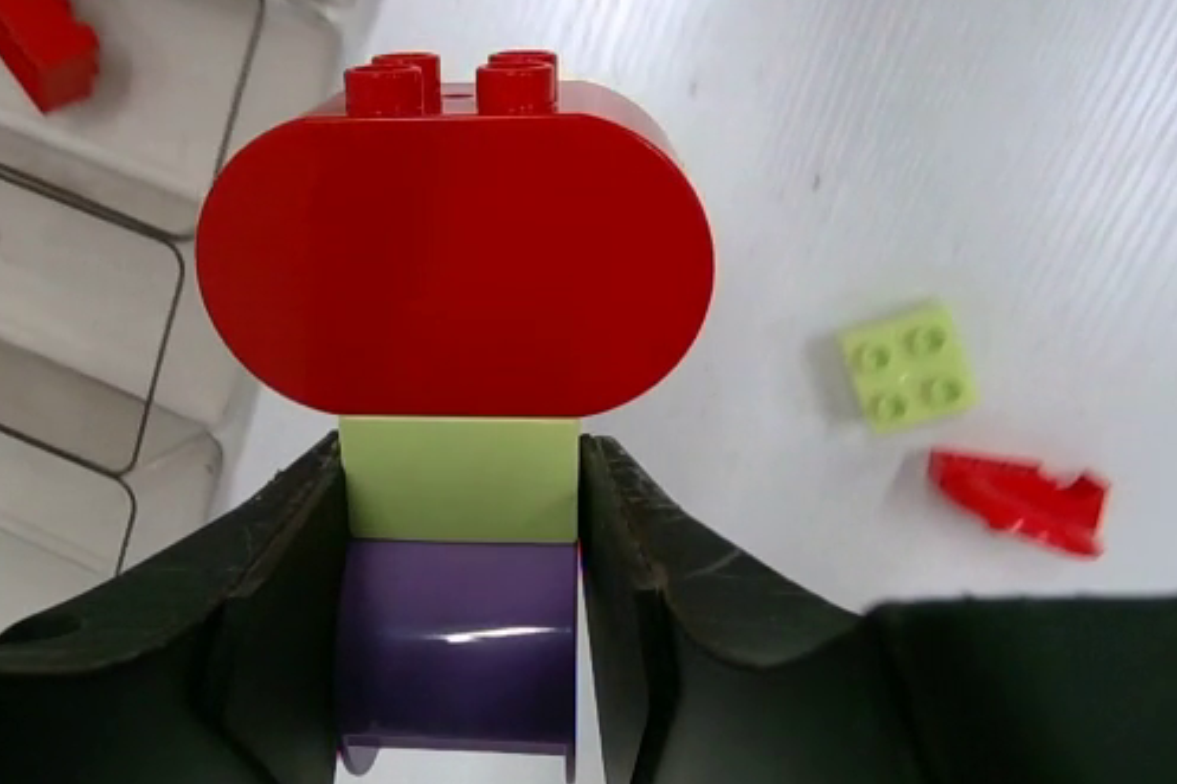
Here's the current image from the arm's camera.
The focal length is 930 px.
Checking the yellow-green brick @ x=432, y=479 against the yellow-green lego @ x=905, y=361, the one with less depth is the yellow-green brick.
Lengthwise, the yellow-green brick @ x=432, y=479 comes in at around 0.031m.
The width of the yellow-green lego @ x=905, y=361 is 0.032m.
